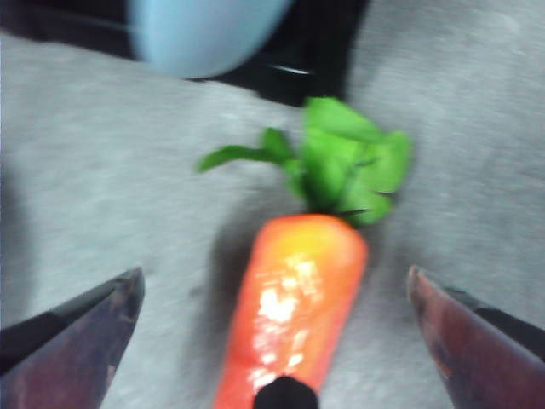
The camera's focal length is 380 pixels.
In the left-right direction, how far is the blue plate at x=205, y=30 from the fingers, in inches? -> 0.7 left
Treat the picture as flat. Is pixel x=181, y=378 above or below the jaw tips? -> below
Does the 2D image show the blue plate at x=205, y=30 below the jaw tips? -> no
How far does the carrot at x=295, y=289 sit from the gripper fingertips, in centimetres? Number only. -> 1.0
